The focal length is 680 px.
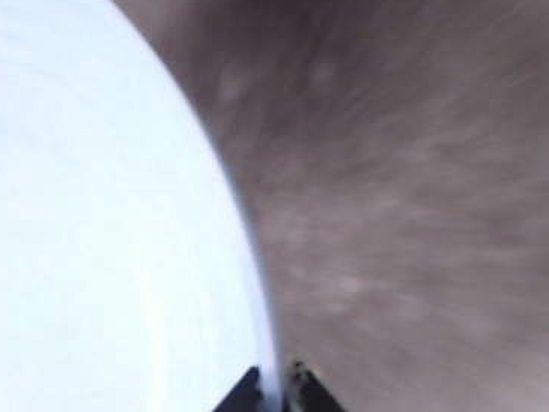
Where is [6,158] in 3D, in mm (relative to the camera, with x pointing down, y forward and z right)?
(-12, 182, -71)

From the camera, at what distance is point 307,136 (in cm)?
25.7

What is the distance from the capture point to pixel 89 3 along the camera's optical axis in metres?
0.160

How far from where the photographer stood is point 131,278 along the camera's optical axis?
171mm

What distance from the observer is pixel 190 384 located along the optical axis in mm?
164

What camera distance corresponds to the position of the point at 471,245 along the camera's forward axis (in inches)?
9.01

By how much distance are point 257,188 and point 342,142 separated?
0.125 feet

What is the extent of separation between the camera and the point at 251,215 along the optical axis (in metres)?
0.266

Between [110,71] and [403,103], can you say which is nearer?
[110,71]

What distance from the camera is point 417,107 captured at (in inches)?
9.43

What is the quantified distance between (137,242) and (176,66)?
0.436 ft

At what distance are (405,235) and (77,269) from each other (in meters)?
0.116

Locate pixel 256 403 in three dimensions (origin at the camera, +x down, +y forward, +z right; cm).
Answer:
(3.3, 11.1, -0.3)

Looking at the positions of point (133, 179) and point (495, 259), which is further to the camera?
point (495, 259)

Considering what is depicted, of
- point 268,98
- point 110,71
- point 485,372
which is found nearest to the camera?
point 110,71

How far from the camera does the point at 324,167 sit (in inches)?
9.98

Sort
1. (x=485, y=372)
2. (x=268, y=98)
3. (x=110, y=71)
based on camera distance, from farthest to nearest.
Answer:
(x=268, y=98) > (x=485, y=372) > (x=110, y=71)

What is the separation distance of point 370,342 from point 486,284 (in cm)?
4.6

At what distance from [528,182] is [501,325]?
48mm

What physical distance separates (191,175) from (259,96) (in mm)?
113

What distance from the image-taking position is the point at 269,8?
0.266 meters

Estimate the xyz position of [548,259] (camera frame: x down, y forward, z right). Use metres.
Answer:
(0.017, 0.218, 0.089)

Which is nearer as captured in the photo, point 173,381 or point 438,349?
point 173,381
